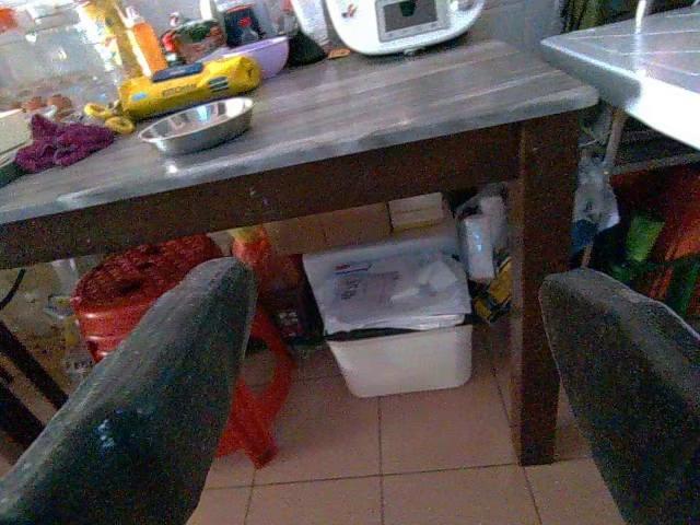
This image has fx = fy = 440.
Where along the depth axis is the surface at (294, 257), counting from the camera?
approx. 1.154 m
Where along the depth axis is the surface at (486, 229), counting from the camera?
approx. 0.950 m
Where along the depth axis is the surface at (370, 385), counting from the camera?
approx. 1.031 m
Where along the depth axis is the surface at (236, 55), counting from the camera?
approx. 0.833 m
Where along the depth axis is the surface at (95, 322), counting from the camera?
approx. 0.794 m
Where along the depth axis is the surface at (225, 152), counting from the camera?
approx. 0.514 m
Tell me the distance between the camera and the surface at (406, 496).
approx. 0.852 m
